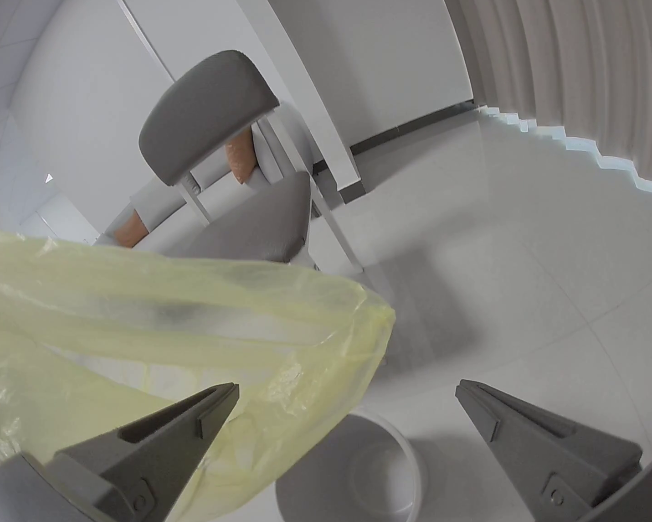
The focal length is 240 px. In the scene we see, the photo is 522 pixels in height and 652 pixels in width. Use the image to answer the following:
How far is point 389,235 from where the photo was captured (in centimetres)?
92.9

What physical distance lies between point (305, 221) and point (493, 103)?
185.8cm

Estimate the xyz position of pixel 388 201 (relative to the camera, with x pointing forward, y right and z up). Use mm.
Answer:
(1120, 306, 295)

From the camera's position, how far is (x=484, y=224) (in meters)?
0.719

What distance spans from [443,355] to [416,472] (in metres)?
0.351

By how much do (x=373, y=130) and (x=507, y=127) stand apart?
966 mm

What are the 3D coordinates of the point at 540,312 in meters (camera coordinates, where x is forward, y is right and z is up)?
(0.435, 0.522, -0.123)

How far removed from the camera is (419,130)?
1.655 meters

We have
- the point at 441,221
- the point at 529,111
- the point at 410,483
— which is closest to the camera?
the point at 410,483

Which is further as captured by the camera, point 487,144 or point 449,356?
point 487,144

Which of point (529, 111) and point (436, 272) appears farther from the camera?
point (529, 111)

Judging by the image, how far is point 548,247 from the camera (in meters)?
0.527

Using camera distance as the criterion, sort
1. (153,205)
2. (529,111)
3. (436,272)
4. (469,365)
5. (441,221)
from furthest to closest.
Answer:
1. (153,205)
2. (529,111)
3. (441,221)
4. (436,272)
5. (469,365)

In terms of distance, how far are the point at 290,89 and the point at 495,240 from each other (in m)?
1.063

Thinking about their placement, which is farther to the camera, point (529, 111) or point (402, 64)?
point (402, 64)

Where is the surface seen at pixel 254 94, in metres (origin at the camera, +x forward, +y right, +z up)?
(0.477, -0.172, 0.386)

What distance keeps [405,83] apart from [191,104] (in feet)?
5.303

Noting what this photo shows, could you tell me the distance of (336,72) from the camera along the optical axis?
142.6 centimetres

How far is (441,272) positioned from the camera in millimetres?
681

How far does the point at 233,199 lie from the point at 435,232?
1016mm

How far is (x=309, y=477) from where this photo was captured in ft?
1.095

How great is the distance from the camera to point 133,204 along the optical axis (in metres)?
1.767

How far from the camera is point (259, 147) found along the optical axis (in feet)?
3.598
